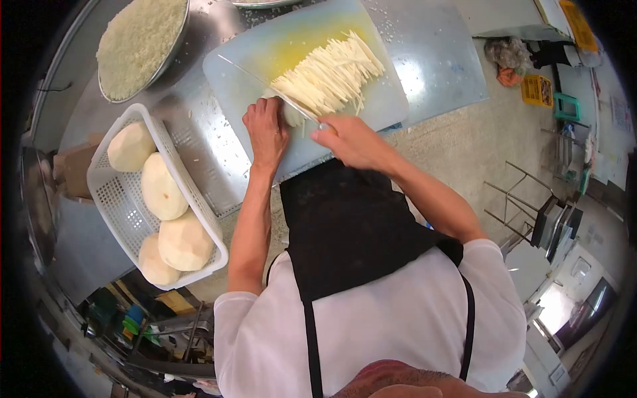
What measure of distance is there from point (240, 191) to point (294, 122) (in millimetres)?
216

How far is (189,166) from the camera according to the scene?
42.4cm

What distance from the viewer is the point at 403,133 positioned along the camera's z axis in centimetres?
130.6

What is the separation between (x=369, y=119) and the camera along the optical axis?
43.1 centimetres

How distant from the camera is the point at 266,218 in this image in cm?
38.9

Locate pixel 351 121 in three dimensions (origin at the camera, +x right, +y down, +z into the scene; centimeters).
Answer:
(3.2, -11.7, 29.2)

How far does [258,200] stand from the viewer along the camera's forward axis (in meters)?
0.37

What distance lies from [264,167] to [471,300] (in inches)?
15.00

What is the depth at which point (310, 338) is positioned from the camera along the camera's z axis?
0.17 m

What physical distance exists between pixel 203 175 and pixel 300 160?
0.25m

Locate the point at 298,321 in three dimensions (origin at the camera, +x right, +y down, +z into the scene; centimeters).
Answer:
(-3.2, 12.4, 18.1)

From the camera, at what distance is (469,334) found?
0.458 ft

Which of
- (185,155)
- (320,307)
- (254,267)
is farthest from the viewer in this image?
(185,155)

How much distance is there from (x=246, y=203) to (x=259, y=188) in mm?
40

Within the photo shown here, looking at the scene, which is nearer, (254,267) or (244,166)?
(254,267)

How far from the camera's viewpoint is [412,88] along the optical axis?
43.8 cm

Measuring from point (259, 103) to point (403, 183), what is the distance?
288mm

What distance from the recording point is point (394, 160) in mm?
296

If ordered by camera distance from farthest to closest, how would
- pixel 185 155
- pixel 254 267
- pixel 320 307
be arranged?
1. pixel 185 155
2. pixel 254 267
3. pixel 320 307

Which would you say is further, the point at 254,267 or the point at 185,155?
the point at 185,155

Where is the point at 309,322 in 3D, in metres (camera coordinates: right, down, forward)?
(-0.020, 0.125, 0.180)

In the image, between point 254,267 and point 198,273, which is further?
point 198,273

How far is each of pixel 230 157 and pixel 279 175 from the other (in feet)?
0.43
